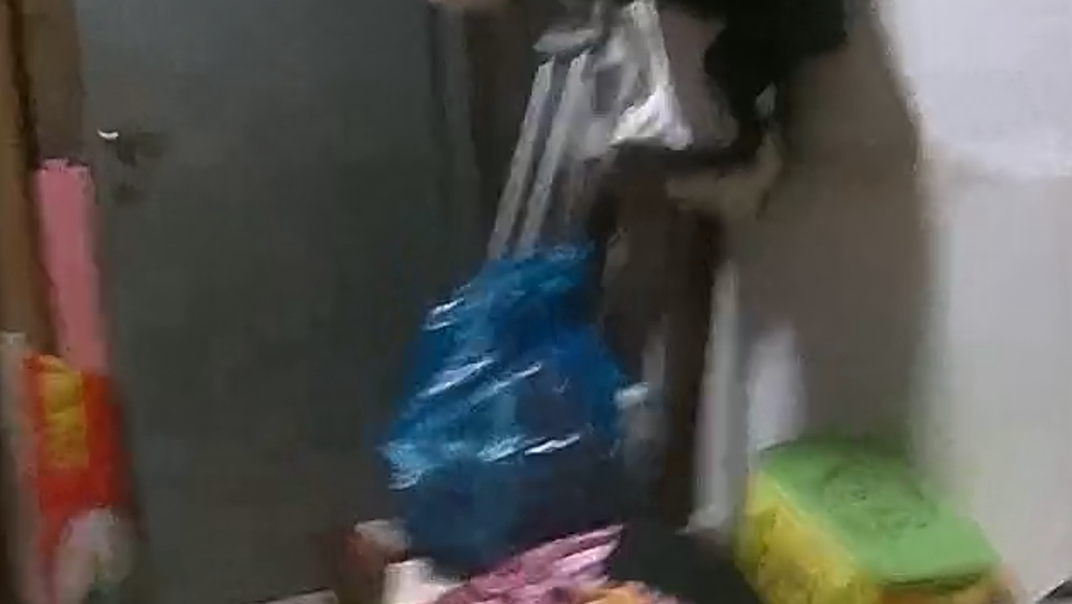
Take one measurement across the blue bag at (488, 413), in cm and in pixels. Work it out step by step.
Actual size ~ 31.0 cm
Edge pixels: (387, 441), (624, 377)
Size in the image = sqrt((624 - 387)**2 + (441 - 377)**2) = 245 px
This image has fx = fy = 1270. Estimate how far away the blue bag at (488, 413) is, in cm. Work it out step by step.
Distance = focal length * actual size / size in the image = 1270 * 31.0 / 245 = 160.7 cm
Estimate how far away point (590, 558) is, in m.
1.212
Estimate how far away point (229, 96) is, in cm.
243.3
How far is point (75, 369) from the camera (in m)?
2.412
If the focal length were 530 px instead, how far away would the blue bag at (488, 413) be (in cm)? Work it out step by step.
Distance = focal length * actual size / size in the image = 530 * 31.0 / 245 = 67.1 cm
